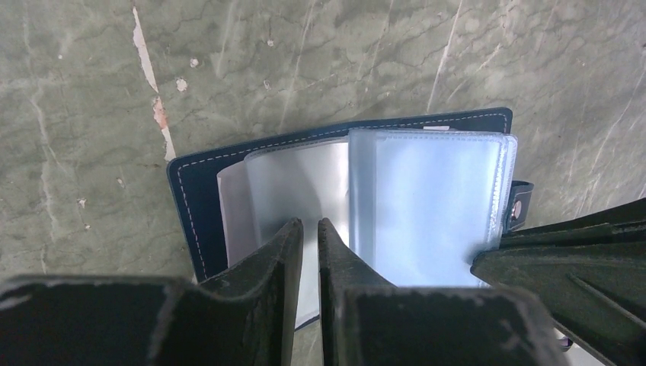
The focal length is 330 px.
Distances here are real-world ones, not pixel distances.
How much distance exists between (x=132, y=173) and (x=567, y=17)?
0.838ft

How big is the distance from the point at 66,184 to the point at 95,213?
0.013 metres

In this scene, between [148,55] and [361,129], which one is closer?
[148,55]

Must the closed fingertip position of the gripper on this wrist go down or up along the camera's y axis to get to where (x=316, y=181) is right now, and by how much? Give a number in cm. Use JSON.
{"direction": "up", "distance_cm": 1.9}

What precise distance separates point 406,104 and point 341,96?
0.038 m

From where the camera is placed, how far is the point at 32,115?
0.097 m

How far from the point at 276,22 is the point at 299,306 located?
131 mm

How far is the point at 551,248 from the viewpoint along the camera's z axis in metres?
0.136

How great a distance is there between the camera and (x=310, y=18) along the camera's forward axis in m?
0.127

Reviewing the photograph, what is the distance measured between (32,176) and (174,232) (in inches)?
1.88

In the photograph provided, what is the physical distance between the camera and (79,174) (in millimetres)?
108

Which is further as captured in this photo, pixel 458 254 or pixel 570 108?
pixel 570 108

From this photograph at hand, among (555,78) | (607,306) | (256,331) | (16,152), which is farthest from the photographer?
(555,78)

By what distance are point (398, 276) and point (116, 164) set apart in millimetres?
133

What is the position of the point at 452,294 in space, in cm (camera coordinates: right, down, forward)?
(1.3, 1.1, 3.3)

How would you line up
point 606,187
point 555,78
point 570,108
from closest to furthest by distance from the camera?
point 555,78
point 570,108
point 606,187

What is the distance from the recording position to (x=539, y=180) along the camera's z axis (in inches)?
9.78

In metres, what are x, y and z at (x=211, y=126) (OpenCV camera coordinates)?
(-0.041, -0.022, 0.123)

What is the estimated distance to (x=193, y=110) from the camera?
4.65 inches

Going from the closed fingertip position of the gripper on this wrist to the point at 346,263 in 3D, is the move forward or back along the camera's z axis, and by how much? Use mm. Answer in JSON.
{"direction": "back", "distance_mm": 57}

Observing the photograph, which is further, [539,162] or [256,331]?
[539,162]

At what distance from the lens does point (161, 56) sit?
0.108 meters

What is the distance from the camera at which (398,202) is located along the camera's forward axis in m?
0.152

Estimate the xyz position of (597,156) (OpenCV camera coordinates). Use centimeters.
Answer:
(24.0, -2.5, 28.3)

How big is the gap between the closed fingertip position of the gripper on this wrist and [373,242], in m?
0.036

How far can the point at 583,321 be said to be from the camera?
134mm

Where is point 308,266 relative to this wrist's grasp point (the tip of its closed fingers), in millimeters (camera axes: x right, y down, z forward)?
(-1, 22, 12)
